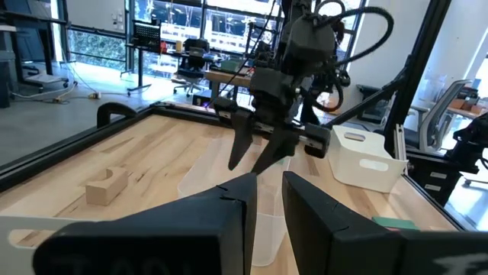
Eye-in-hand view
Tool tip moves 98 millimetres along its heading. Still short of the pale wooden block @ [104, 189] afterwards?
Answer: yep
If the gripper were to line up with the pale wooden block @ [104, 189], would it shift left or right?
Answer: left
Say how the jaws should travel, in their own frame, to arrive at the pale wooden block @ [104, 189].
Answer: left: 212 millimetres; down: 128 millimetres; forward: 203 millimetres
